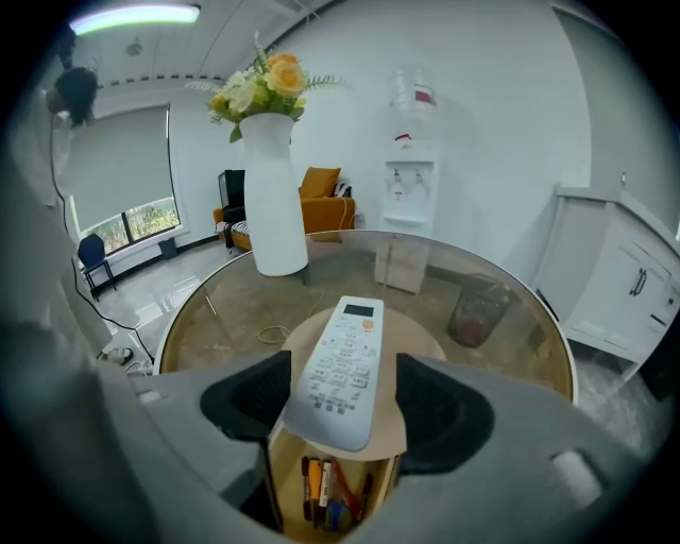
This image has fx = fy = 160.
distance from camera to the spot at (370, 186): 1.144 metres
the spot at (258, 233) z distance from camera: 0.222 metres
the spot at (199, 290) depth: 0.213 metres
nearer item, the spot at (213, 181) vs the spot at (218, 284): The spot at (218, 284)
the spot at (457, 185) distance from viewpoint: 0.793 metres
